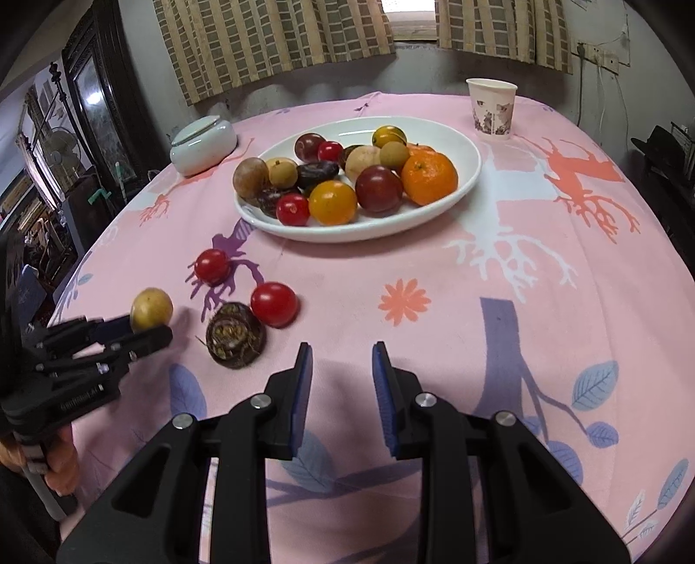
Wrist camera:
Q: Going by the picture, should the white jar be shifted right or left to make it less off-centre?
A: right
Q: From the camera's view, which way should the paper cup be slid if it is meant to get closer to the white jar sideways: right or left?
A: left
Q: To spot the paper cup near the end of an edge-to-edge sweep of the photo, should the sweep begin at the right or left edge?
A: left
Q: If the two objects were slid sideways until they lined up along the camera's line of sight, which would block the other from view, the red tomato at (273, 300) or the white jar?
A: the red tomato
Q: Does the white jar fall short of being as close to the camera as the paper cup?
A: yes
